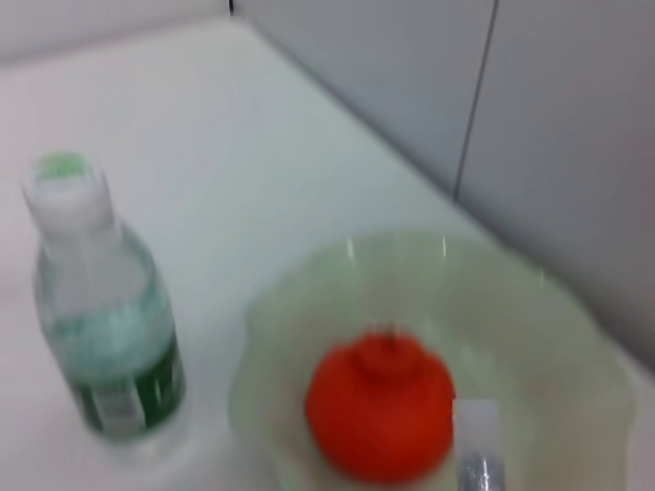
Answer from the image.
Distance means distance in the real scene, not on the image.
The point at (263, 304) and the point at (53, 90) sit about 40.1 cm from each other.
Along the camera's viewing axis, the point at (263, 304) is 37.5 cm out.
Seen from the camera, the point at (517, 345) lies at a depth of 39.7 cm.
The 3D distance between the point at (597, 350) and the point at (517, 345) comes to 5.1 cm.
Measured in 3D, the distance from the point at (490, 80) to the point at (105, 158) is 33.7 cm.
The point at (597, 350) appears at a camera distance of 35.9 cm.
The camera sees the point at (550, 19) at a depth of 39.3 cm.
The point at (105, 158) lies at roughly 55.8 cm from the camera.
